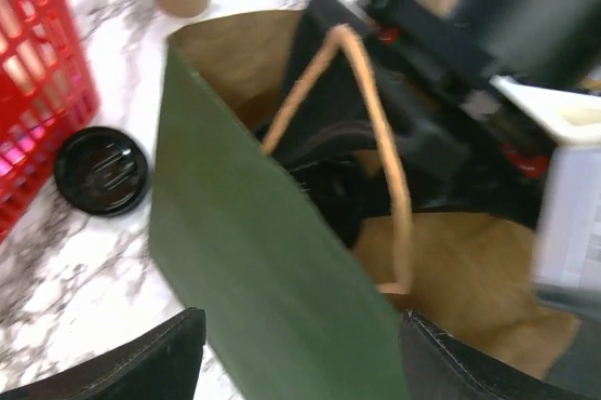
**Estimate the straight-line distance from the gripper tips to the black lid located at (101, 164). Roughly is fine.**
37 centimetres

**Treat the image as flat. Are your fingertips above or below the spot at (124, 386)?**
above

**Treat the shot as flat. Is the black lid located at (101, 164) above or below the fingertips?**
above

